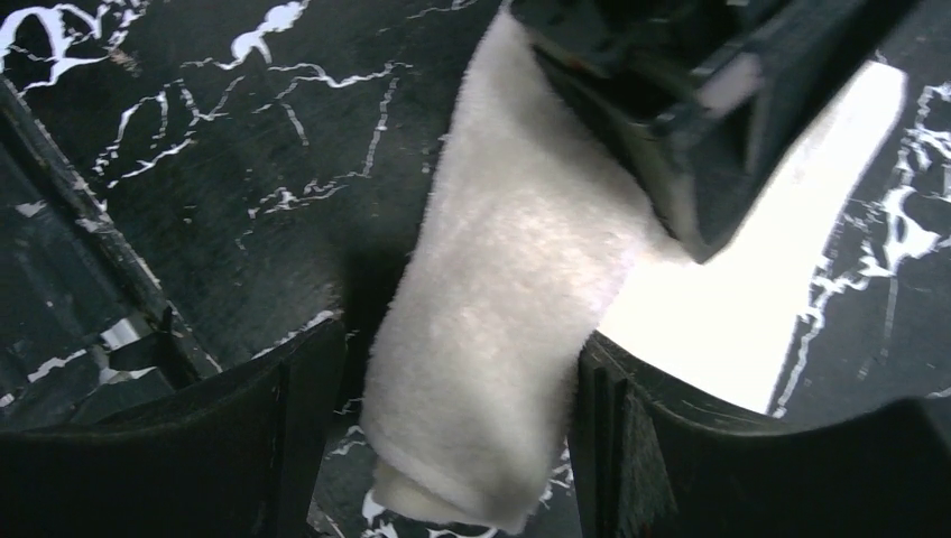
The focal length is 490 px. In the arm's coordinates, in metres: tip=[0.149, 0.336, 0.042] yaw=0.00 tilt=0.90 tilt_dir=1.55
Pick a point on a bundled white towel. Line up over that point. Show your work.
Bundled white towel: pixel (539, 224)
Where the gripper would land: (449, 330)
Gap right in the picture: about 0.026 m
Gap up in the picture: about 0.031 m
Picture right, in the arm's axes = (cos(yaw), sin(yaw)) = (cos(0.00), sin(0.00)) = (1.000, 0.000)
Picture up, in the arm's axes = (-sin(yaw), cos(yaw)) = (0.000, 1.000)
Move = gap right * picture right + gap up * picture up = 0.026 * (1.000, 0.000) + 0.031 * (0.000, 1.000) = (0.026, 0.031) m
Goal = tip + move = (0.149, 0.336) + (0.026, 0.031) = (0.175, 0.367) m
Distance to move = sqrt(0.026^2 + 0.031^2) = 0.040 m
Lined up to begin with (within 0.02 m)? 0.040 >= 0.02, so no
